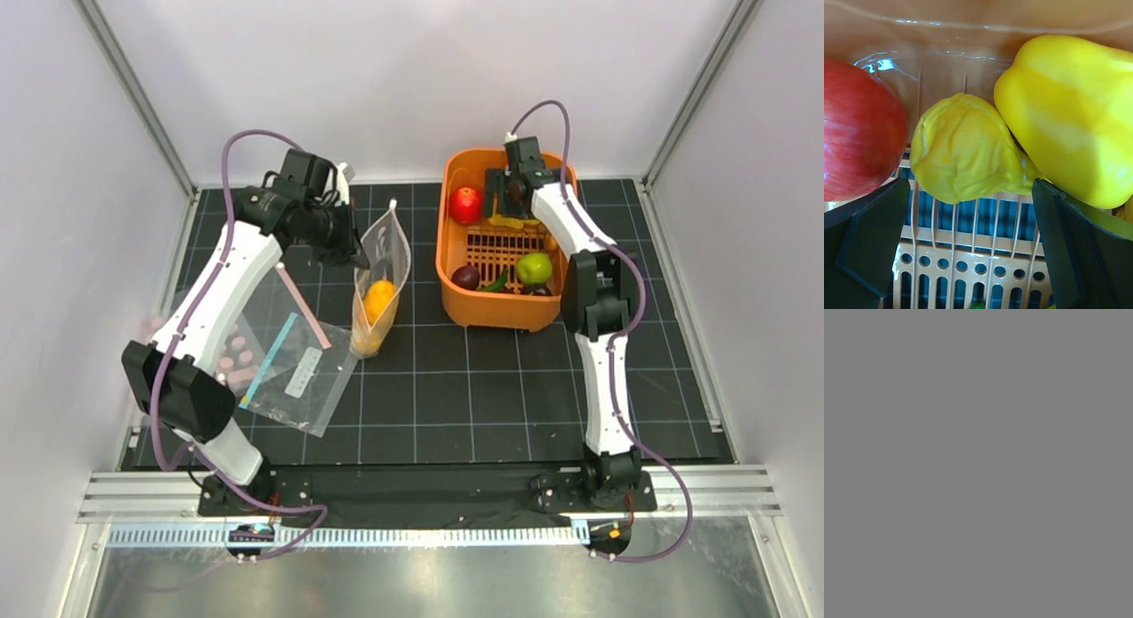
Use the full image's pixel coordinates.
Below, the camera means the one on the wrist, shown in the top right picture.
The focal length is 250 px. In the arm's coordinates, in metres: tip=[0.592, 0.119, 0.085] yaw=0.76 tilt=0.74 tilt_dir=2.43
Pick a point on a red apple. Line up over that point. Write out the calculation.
Red apple: at (832, 128)
Spot straight below the gripper: (969, 184)
Error right in the image ~ -0.062 m
Error up in the image ~ 0.033 m
Image right, in the arm's axes = (cos(yaw), sin(yaw)) = (cos(0.76), sin(0.76)) = (0.725, 0.689)
Image up, in the arm's axes = (-sin(yaw), cos(yaw)) = (-0.689, 0.725)
Move = error right * image right + error up * image up = -0.062 * (0.725, 0.689) + 0.033 * (-0.689, 0.725) = (-0.068, -0.019) m
Goal = tip + move = (0.592, 0.119) + (-0.068, -0.019) = (0.524, 0.100) m
Length of the move = sqrt((-0.068)**2 + (-0.019)**2) = 0.071 m
Lined up already (within 0.02 m)? 0.071 >= 0.02, so no
